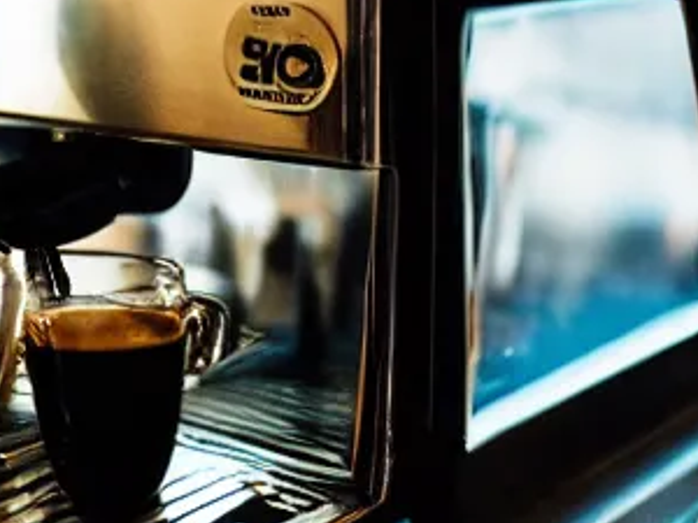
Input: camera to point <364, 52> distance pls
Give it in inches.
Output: 30.5 inches
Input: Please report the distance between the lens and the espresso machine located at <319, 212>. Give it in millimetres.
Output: 840 millimetres
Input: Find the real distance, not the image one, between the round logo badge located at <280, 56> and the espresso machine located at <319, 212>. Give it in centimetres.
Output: 7.4 centimetres
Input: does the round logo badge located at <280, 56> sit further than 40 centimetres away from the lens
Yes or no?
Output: yes
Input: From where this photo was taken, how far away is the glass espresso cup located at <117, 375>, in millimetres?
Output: 770 millimetres
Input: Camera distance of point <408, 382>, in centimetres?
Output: 80.0 centimetres
